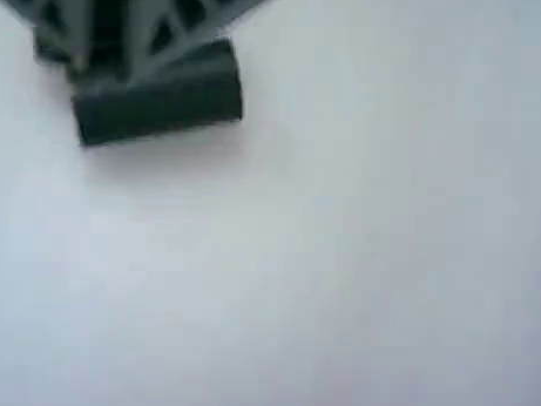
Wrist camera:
[request] How far apart are the surface at 237,164 and the surface at 452,352 in real space, point to point?
[reply] 146 mm.
[request] How far is it from the surface at 324,266 over to the surface at 423,290?
[reply] 52 mm.
[request] Distance of the surface at 532,189 from the lens?
[reply] 284 mm.
[request] From where this photo was taken, how far away is the surface at 237,164?
[reply] 275 mm.
[request] How far from the camera would you say the surface at 452,352 is?
[reply] 273 mm.
